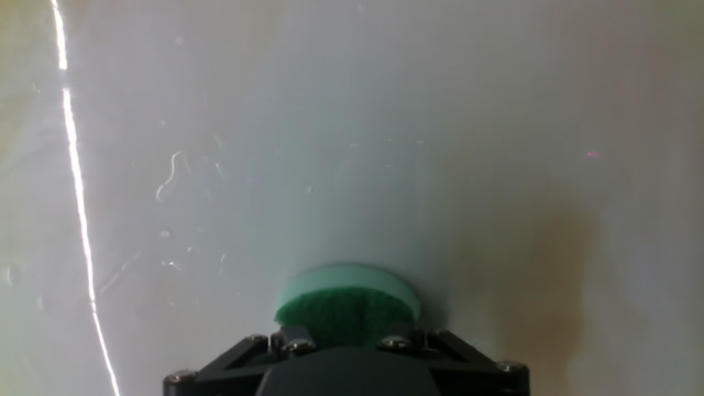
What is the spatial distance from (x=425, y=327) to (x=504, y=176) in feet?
0.29

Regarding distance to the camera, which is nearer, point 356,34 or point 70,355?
point 356,34

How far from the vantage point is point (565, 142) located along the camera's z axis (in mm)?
247

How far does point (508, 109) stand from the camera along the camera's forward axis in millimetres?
246

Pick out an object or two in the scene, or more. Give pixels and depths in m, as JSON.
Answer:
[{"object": "glossy tabletop", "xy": [363, 132], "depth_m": 0.251}, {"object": "sponge", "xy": [345, 303], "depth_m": 0.191}, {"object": "faint brown stain", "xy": [561, 237], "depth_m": 0.255}]

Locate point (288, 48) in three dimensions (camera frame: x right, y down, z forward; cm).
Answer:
(-3.3, -7.2, 24.6)

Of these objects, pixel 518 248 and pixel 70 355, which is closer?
pixel 518 248

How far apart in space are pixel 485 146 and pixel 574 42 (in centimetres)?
6.4

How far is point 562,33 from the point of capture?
0.24 meters

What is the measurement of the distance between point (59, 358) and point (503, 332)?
0.24 metres

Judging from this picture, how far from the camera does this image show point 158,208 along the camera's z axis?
0.26m

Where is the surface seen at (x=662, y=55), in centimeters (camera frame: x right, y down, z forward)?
(14.7, -6.6, 23.9)

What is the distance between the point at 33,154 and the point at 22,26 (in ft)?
0.21

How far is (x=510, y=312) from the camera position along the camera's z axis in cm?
26.2

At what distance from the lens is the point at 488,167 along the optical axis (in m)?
0.25

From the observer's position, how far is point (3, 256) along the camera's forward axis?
0.888ft

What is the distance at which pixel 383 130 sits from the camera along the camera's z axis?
25.1 cm
